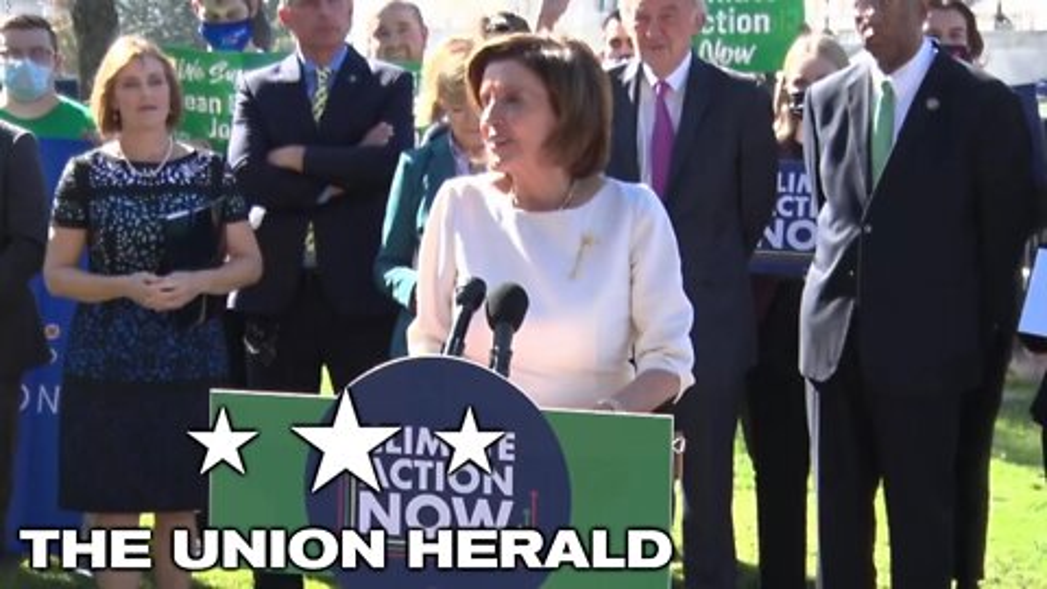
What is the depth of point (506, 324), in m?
3.27
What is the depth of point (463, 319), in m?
3.24
